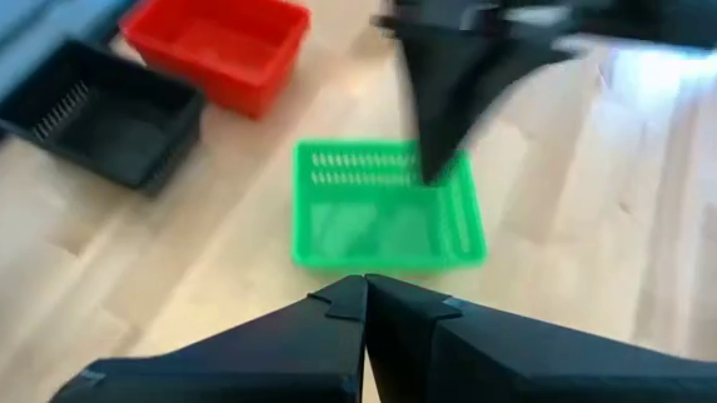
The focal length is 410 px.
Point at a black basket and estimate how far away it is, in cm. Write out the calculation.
Pixel: (100, 110)
Edge pixels: (30, 76), (188, 149)
Size in the image = √((188 - 30)² + (149 - 76)²) = 174 px
Actual size ≈ 15.4 cm
Distance from the camera = focal length · actual size / size in the image = 410 · 15.4 / 174 = 36.3 cm
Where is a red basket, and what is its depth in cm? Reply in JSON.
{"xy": [225, 43], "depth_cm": 44.5}
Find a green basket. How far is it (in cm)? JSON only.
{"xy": [378, 220], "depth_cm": 36.9}
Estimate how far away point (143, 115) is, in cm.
39.9
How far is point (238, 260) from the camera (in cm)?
34.0
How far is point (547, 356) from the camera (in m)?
0.046
